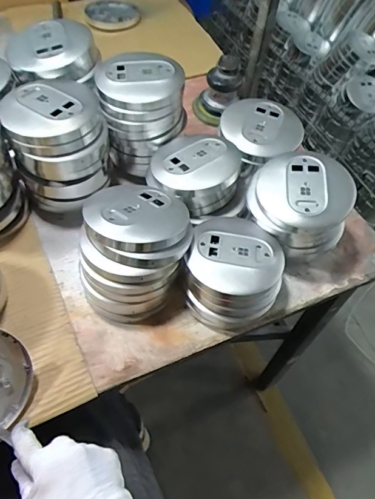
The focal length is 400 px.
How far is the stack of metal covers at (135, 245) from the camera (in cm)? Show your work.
Opposite edges: (134, 184), (134, 323)
Physical span ≈ 19.3 cm
Span in pixels = 323 − 184 = 139 px
Depth = focal length × physical span / span in pixels = 400 × 19.3 / 139 = 55.5 cm
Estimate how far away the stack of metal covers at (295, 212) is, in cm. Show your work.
Opposite edges: (246, 205), (354, 205)
Physical span ≈ 16.6 cm
Span in pixels = 354 − 246 = 108 px
Depth = focal length × physical span / span in pixels = 400 × 16.6 / 108 = 61.5 cm
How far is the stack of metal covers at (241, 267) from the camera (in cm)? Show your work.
Opposite edges: (234, 217), (234, 330)
Physical span ≈ 16.4 cm
Span in pixels = 330 − 217 = 113 px
Depth = focal length × physical span / span in pixels = 400 × 16.4 / 113 = 58.1 cm
